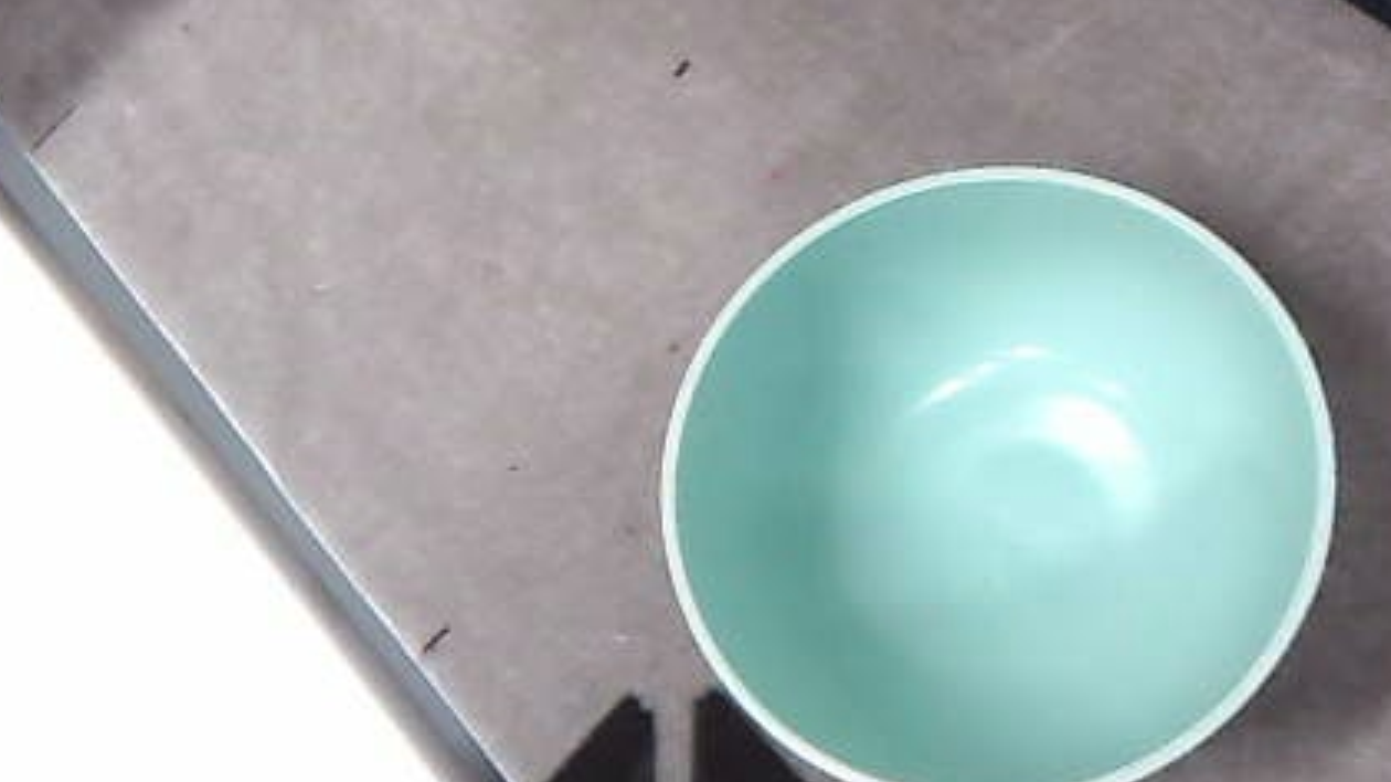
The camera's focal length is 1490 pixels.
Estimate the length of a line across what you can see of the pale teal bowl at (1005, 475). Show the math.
Physical span ≈ 12.3 cm
Edges: (664, 490), (1333, 490)
Apparent span = 1333 − 664 = 669 px
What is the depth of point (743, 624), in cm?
29.7
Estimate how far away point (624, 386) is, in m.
0.36
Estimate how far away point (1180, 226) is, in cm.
27.6
